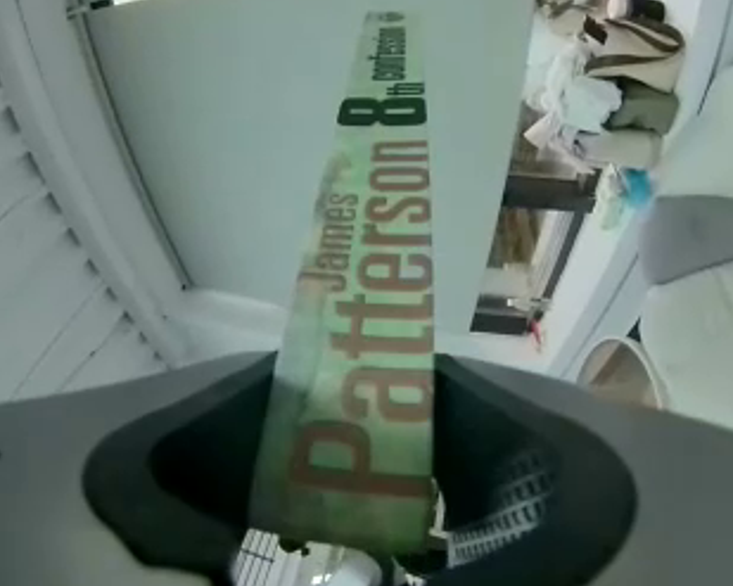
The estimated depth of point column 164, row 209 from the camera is 1.8 metres.
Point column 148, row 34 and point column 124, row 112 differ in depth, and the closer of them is point column 148, row 34.
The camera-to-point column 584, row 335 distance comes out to 1.5 metres.
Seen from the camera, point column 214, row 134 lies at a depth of 1.4 metres.
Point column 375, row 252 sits 0.1 metres from the camera.
